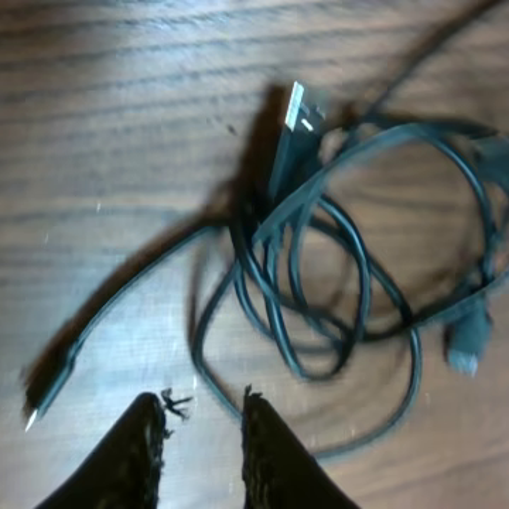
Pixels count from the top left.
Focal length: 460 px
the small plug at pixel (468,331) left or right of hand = right
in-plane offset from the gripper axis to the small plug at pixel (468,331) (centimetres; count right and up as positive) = 12.1, -5.2
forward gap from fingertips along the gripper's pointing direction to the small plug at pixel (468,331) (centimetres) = 10.3
